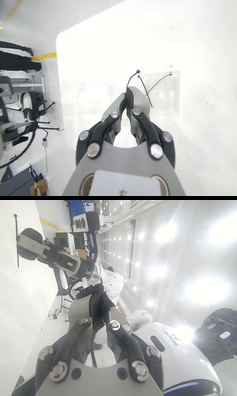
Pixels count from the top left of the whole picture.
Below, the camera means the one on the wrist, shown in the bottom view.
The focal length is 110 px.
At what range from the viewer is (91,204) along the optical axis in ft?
17.193

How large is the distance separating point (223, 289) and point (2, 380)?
4277mm

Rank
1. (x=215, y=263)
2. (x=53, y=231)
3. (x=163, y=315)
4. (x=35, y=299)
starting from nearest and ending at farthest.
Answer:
1. (x=35, y=299)
2. (x=53, y=231)
3. (x=215, y=263)
4. (x=163, y=315)

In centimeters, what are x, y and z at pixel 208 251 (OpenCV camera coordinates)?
(245.7, -130.4, 344.6)

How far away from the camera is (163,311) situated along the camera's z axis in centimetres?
497.1

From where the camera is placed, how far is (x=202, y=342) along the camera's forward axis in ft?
1.760

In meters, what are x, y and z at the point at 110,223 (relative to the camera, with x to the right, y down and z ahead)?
(-0.552, -4.469, 6.378)

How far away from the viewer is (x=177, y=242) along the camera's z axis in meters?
4.140

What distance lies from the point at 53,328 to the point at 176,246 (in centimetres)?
473.0

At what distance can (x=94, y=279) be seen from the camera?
281 millimetres

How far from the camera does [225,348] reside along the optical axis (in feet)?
1.626

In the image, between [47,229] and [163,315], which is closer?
[47,229]

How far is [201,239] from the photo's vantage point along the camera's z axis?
3.538 m

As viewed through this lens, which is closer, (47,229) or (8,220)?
(8,220)

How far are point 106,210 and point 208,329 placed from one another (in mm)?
7484

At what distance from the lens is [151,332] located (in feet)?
1.618

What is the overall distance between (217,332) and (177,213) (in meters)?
4.931
